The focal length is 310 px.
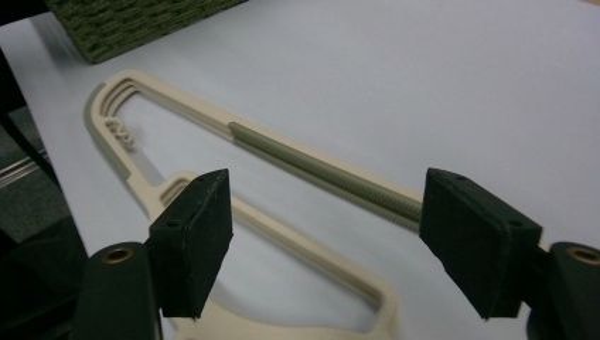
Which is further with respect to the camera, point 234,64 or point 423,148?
point 234,64

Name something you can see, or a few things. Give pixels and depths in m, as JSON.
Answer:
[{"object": "ribbed grey-green strip", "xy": [319, 170], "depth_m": 0.210}]

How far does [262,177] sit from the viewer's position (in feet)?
0.695

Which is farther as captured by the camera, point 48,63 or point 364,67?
point 48,63

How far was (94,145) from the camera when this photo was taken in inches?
9.59

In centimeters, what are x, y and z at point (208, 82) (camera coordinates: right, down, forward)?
(-8.4, -8.0, 28.3)

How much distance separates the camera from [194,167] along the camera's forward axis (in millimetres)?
221

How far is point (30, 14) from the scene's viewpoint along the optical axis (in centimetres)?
40.4

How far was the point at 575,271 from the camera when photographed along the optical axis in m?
0.060

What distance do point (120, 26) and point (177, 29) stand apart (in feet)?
0.190

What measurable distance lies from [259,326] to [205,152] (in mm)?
130

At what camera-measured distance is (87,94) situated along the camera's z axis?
0.939 feet

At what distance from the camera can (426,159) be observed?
21.2 cm

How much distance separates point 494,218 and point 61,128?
0.314 metres

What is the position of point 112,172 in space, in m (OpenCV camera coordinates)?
(-0.137, 0.002, 0.225)

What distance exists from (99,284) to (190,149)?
0.183 meters

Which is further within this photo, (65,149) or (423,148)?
(65,149)

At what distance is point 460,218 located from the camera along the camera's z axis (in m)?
0.083
